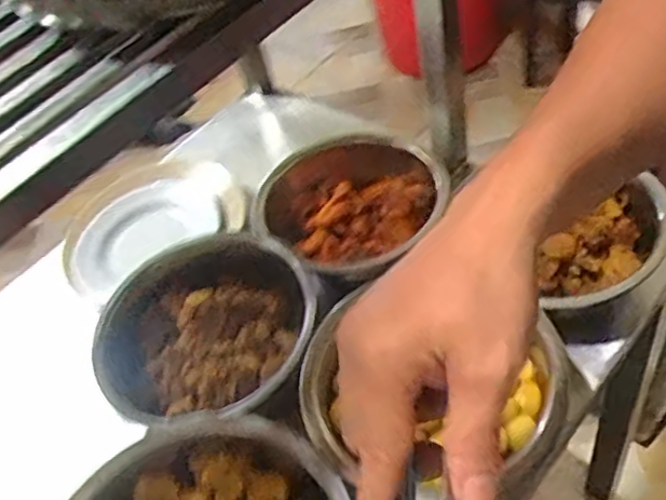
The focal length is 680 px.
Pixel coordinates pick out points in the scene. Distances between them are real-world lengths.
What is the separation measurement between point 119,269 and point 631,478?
38.00 inches

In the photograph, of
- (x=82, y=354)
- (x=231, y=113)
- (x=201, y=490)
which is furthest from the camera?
(x=82, y=354)

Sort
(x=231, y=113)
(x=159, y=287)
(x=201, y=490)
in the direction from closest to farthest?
(x=201, y=490)
(x=159, y=287)
(x=231, y=113)

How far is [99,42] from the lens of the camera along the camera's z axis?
1.537 feet

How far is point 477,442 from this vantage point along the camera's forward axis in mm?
276

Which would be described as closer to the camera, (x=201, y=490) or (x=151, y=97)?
(x=151, y=97)

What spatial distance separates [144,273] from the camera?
0.658m

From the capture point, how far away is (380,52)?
2.340 metres

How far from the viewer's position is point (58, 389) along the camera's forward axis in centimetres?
106.3

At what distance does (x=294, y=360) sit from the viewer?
553 mm

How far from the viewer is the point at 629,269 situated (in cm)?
59.6

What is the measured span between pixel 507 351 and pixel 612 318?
0.355 metres

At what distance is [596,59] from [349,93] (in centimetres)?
192.0

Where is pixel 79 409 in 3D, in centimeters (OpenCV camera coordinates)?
(-41.5, 26.1, 110.7)

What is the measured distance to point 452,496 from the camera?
28.3 centimetres

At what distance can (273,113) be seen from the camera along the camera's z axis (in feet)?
3.225

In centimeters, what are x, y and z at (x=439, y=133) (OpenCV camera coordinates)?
(12.1, -13.1, 76.5)

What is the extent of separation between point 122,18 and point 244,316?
1.026ft

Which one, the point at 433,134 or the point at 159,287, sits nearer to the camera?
the point at 159,287

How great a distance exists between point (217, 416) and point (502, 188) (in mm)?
319

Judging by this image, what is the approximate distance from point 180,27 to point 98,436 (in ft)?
2.832

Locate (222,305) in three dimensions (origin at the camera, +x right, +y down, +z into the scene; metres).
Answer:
(-0.107, 0.054, 0.659)

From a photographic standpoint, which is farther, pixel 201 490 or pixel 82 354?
pixel 82 354
